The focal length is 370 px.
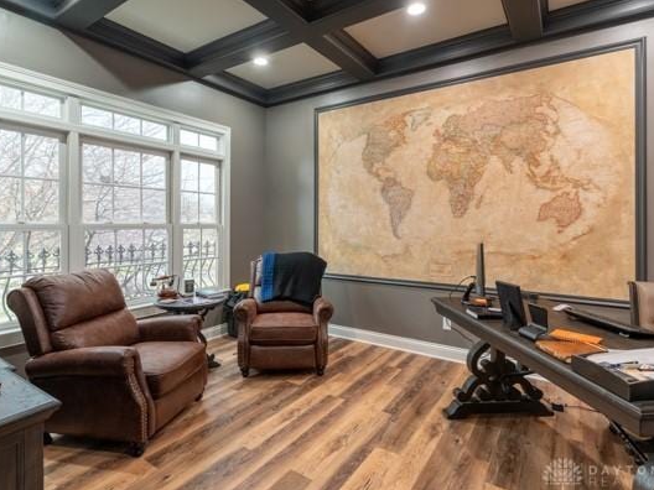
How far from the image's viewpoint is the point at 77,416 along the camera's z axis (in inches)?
80.5

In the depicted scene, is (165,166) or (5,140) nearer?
(5,140)

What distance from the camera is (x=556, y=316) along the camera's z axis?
211 centimetres

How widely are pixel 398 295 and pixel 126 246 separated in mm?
2696

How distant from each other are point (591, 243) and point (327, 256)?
2476 mm

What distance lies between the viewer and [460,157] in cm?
342

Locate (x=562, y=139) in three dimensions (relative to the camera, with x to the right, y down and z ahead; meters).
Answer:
(1.90, -0.86, 3.01)

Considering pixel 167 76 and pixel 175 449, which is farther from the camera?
pixel 167 76

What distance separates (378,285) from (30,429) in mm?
3187

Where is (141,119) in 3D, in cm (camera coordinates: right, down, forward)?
(-175, -119, 340)

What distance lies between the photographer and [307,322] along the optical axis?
3.21 metres

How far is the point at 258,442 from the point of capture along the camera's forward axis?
219 centimetres

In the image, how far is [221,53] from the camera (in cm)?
338

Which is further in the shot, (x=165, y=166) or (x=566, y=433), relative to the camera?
(x=165, y=166)

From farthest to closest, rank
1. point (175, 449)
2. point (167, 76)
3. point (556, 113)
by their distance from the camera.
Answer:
1. point (167, 76)
2. point (556, 113)
3. point (175, 449)

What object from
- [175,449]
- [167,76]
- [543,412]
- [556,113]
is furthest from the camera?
[167,76]

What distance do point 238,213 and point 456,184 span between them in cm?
249

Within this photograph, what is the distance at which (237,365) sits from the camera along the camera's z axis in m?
3.36

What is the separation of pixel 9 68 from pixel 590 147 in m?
4.32

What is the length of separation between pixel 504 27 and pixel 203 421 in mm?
3822

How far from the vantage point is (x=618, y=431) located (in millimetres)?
2181

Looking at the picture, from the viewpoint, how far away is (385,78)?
3.83 m

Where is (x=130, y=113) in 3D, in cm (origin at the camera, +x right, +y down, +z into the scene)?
(-178, -120, 326)
